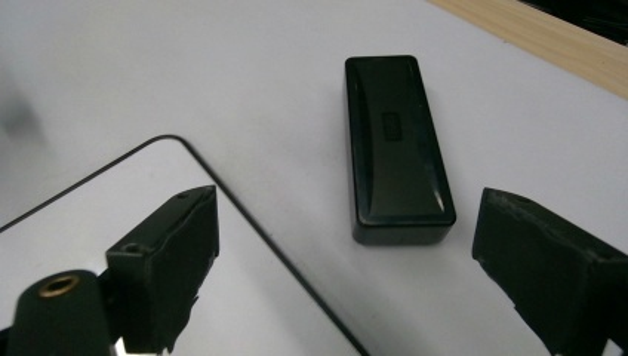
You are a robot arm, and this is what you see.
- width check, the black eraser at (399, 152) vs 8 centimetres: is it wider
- No
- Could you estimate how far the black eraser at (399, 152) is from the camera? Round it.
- 0.18 metres
